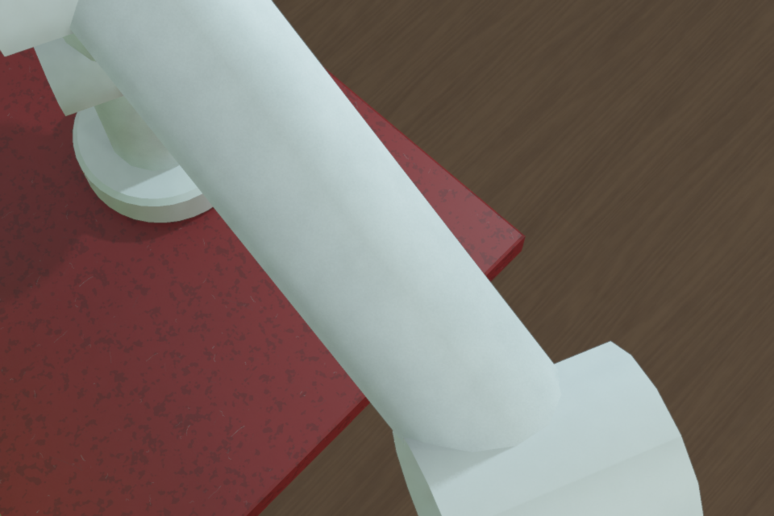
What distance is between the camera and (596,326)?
5.898ft

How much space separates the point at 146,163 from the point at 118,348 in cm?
13.0

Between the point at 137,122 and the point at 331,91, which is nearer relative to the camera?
the point at 331,91

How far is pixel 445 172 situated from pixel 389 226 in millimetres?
405

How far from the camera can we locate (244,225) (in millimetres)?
479

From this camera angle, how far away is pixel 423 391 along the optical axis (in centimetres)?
47.8

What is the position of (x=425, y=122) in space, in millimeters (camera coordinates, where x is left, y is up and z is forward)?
(-62, 221, 1936)

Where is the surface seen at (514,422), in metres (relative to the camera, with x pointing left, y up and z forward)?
(-0.052, -0.066, 0.481)

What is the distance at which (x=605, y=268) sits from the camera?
6.019 feet

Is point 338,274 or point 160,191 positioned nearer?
point 338,274

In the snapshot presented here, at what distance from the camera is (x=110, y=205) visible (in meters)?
0.851

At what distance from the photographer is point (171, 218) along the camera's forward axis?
84.7 centimetres

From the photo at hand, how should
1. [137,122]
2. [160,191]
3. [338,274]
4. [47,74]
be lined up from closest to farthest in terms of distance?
[338,274]
[47,74]
[137,122]
[160,191]

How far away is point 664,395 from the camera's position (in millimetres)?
1756

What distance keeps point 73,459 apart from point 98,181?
193mm

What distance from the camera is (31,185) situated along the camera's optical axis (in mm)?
869

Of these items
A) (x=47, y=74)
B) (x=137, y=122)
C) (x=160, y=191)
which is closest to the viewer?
(x=47, y=74)

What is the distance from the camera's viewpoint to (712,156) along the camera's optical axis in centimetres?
191.0

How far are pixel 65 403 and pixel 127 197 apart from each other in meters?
0.147

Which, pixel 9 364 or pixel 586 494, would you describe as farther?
pixel 9 364

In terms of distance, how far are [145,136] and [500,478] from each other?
16.22 inches

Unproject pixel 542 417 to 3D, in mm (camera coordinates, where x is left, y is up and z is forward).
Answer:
(-63, -65, 484)

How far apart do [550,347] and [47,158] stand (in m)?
1.055
